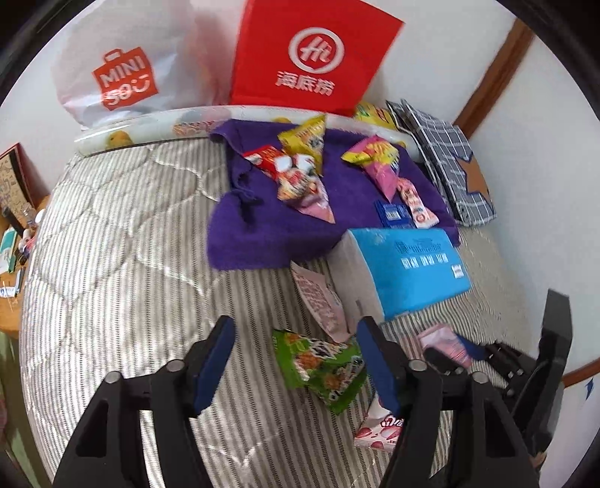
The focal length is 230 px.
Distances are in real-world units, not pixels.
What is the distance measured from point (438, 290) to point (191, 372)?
219mm

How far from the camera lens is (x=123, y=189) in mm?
218

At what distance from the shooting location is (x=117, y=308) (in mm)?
161

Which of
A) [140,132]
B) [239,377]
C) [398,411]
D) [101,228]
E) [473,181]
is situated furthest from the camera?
[473,181]

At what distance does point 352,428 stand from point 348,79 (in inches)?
18.90

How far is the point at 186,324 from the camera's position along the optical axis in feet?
0.579

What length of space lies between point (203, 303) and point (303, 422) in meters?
0.136

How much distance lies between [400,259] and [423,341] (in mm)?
94

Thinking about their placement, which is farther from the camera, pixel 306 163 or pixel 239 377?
pixel 306 163

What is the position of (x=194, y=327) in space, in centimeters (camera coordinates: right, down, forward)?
(-8.7, 5.7, 17.8)

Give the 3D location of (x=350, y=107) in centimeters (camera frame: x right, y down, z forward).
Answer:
(9.9, -28.4, 35.0)

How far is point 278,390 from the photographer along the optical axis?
6.70 inches

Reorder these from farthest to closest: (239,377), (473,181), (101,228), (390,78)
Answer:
(473,181)
(390,78)
(101,228)
(239,377)

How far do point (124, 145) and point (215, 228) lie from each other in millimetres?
240

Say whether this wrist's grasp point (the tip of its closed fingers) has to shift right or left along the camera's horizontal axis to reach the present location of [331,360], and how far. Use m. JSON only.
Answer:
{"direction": "right", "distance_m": 0.024}

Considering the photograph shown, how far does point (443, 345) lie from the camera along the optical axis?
0.196 m

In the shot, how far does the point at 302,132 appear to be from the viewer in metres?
0.238

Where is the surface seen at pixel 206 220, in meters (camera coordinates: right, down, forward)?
(-0.097, -0.044, 0.232)

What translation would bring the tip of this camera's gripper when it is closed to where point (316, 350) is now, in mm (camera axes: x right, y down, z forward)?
(14, 26, 19)

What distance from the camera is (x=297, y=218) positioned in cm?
25.6

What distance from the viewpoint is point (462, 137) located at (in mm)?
451

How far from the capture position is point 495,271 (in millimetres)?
362

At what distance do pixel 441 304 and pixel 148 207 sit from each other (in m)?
0.388

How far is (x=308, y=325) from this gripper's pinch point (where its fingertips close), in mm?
80

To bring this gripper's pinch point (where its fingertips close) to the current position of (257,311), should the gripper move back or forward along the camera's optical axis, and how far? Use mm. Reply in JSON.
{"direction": "forward", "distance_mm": 70}

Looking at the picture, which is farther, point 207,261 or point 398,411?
point 207,261
